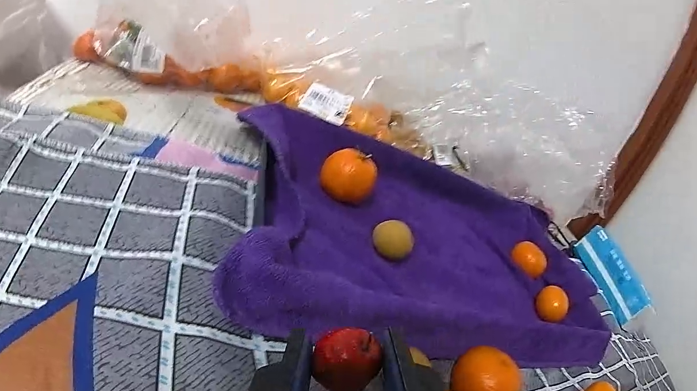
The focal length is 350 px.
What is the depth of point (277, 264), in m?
0.14
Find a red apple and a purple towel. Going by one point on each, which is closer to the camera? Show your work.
Red apple: at (346, 359), depth ≈ 10.5 cm
Purple towel: at (444, 262), depth ≈ 27.4 cm
Comparison: 10.5 < 27.4
Closer to the camera: red apple
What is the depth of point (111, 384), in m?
0.10
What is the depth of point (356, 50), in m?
0.38
